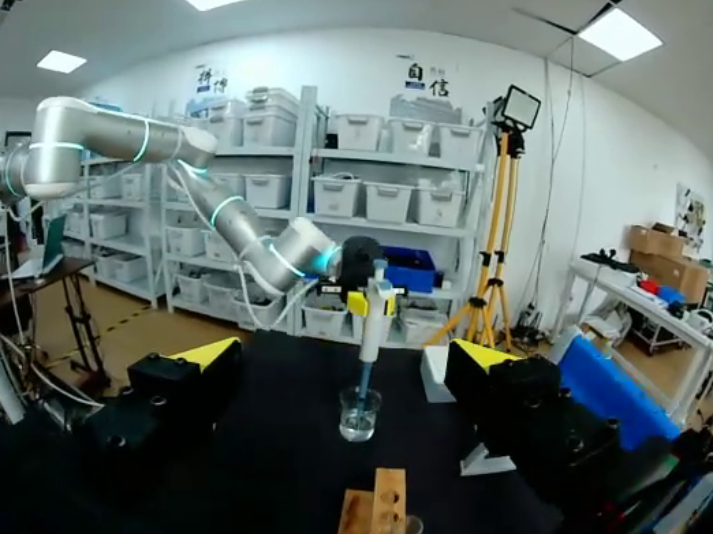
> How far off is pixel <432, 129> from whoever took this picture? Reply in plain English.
It's 1.62 m away.
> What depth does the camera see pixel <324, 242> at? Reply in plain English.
About 0.60 m.
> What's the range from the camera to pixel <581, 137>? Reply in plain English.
Close to 1.90 m.
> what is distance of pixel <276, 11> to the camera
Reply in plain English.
It's about 1.59 m away.
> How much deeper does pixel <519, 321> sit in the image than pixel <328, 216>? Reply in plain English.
Just about 0.60 m.
